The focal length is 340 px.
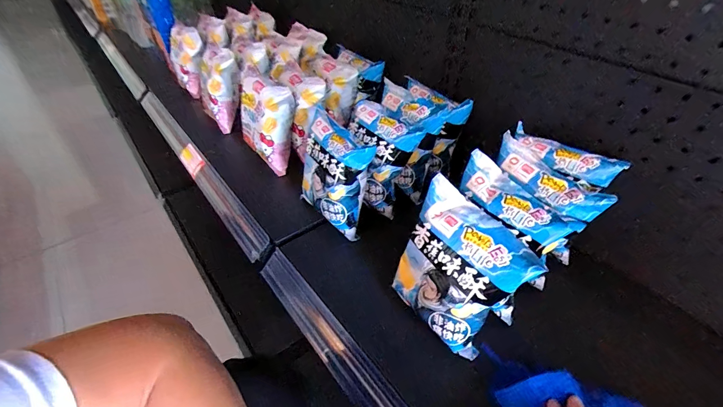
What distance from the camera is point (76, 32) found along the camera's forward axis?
5.414ft

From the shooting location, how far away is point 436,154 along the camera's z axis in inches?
22.24

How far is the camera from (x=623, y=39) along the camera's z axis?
1.184ft

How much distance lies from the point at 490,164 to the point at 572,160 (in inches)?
4.33

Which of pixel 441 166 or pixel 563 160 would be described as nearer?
pixel 563 160

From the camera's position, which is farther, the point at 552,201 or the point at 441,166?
the point at 441,166

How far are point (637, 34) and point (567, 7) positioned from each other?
0.256ft

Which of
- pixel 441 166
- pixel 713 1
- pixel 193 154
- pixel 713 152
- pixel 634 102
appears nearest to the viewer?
pixel 713 1

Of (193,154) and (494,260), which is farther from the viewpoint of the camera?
(193,154)

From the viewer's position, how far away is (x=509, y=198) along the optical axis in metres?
0.365

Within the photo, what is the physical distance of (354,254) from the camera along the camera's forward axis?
55.4 cm

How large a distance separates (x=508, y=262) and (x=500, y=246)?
1.6 centimetres

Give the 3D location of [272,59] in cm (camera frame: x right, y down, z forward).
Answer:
(-19.7, -32.0, 76.0)

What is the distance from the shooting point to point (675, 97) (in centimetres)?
35.1

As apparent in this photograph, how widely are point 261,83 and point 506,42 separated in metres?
0.384

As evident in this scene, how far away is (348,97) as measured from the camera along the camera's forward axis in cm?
65.6

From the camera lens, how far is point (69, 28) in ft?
5.470

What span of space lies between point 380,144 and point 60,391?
0.401m

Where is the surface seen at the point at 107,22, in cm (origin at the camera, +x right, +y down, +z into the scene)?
(-89.3, -63.5, 120.4)

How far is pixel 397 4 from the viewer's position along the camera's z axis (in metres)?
0.598

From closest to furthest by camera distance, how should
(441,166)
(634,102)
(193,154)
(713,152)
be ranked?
(713,152) → (634,102) → (441,166) → (193,154)

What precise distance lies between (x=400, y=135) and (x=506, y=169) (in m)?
0.147

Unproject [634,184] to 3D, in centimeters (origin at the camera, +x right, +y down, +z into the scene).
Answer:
(32.5, -2.3, 40.8)
